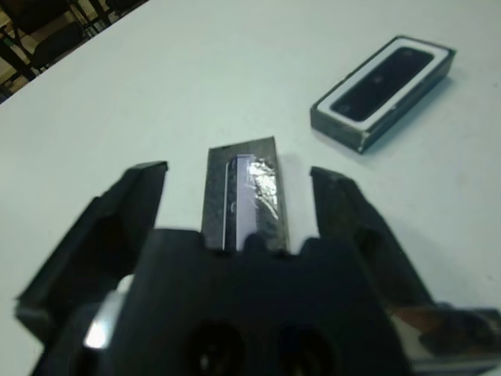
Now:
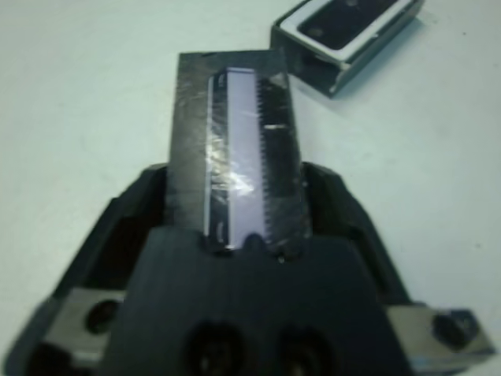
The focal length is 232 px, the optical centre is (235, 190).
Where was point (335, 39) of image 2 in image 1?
[361, 113]
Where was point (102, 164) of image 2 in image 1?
[198, 204]
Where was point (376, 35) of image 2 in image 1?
[394, 107]
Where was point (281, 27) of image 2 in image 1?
[318, 108]
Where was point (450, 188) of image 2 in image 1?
[466, 227]
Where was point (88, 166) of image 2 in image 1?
[189, 206]
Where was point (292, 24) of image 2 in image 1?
[326, 105]
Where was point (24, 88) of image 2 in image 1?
[152, 156]
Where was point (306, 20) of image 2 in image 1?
[338, 100]
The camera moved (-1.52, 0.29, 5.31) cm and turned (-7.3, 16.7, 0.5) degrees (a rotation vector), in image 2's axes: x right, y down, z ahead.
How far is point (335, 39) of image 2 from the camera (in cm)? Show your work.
In image 1: (361, 113)
Lens distortion: small
With the camera's turn undone = (361, 113) rotated by (7.3, -16.7, -0.5) degrees = (287, 88)
Parallax in y = 88 - 39 = 49 px
Pixels from centre = 88 - 190 = -102 px
Depth = (focal length × move down - pixels from centre × move ahead) / parallax = (232 × 0.29 - (-102) × 5.31) / 49 = (67.28 - (-541.62)) / 49 = 608.9 / 49 = 12.4 cm
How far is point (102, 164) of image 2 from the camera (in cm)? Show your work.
In image 1: (198, 204)
Lens distortion: small
With the camera's turn undone = (198, 204) rotated by (7.3, -16.7, -0.5) degrees = (123, 175)
Parallax in x = 123 - 102 = 21 px
Pixels from centre = 123 - 235 = -112 px
Depth = (focal length × move right - pixels from centre × move ahead) / parallax = (232 × (-1.52) - (-112) × 5.31) / 21 = (-352.64 - (-594.72)) / 21 = 242.08 / 21 = 11.5 cm
